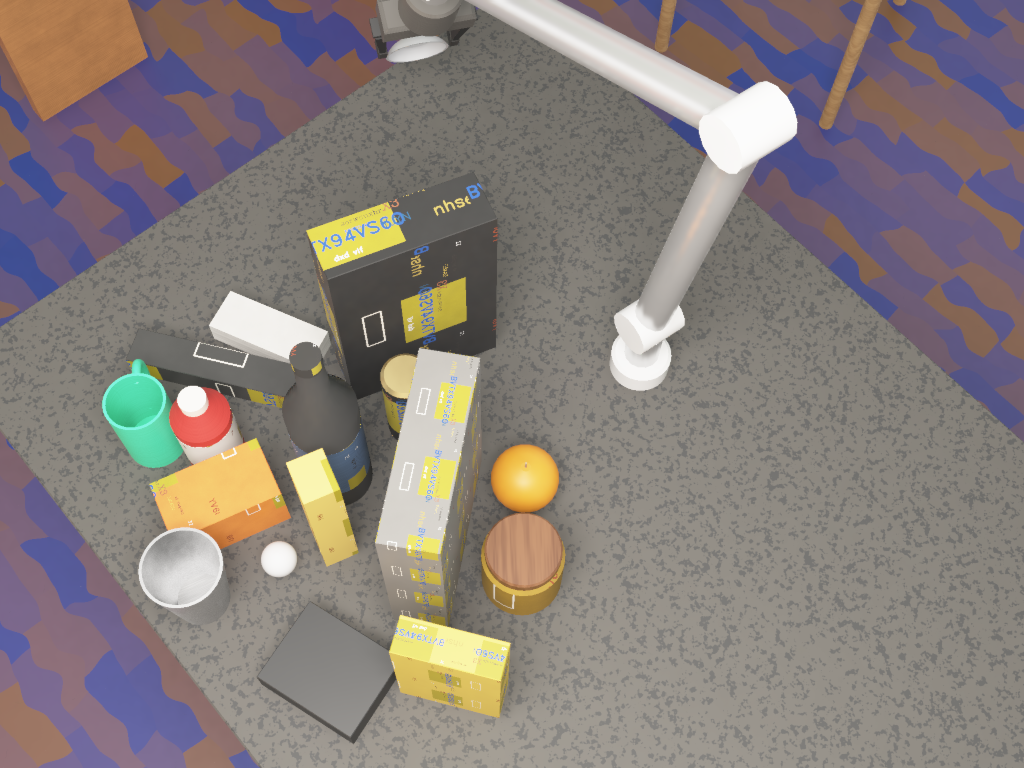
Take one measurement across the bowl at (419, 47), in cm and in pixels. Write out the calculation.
True size ≈ 7.3 cm
Opposite edges: (388, 53), (446, 43)
Apparent size = √((446 - 388)² + (53 - 43)²) = 59 px
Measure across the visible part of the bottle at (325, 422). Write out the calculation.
True size ≈ 7.3 cm
Opposite edges: (289, 435), (359, 412)
Apparent size = √((359 - 289)² + (435 - 412)²) = 74 px
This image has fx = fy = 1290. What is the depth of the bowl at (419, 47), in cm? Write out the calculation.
Depth = focal length × true size / apparent size = 1290 × 7.3 / 59 = 159.6 cm
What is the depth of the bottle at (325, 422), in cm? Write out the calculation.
Depth = focal length × true size / apparent size = 1290 × 7.3 / 74 = 127.3 cm
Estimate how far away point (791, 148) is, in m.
2.61
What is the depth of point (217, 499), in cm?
137.0
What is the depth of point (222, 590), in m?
1.33
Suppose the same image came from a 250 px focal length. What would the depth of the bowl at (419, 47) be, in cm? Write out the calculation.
Depth = focal length × true size / apparent size = 250 × 7.3 / 59 = 30.9 cm
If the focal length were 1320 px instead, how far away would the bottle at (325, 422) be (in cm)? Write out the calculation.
Depth = focal length × true size / apparent size = 1320 × 7.3 / 74 = 130.2 cm
